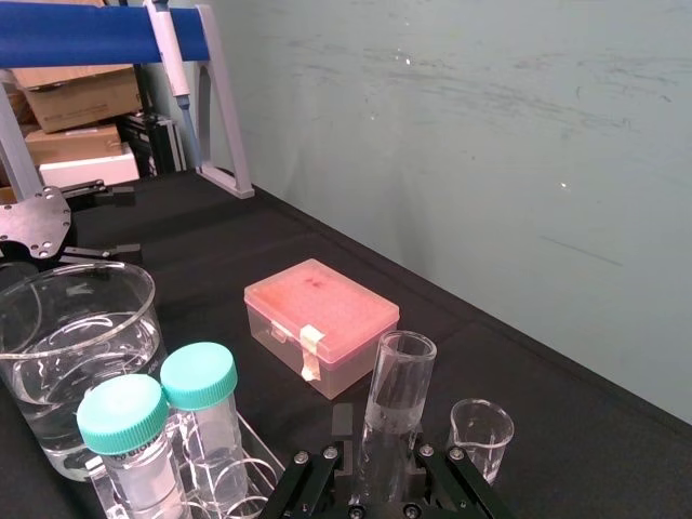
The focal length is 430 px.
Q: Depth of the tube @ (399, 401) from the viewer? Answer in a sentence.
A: The camera is separated from the tube @ (399, 401) by 5.6 in.
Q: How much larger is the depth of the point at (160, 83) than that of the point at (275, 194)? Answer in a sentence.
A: The additional distance from the camera to the point at (160, 83), beyond the point at (275, 194), is 15.0 in.
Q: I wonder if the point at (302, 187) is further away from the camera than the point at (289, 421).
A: yes
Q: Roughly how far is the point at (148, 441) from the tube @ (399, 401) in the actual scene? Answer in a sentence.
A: The vector from the point at (148, 441) to the tube @ (399, 401) has a length of 4.5 in.
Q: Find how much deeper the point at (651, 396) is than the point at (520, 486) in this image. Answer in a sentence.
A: The point at (651, 396) sits deeper in the scene than the point at (520, 486), by 13.3 in.
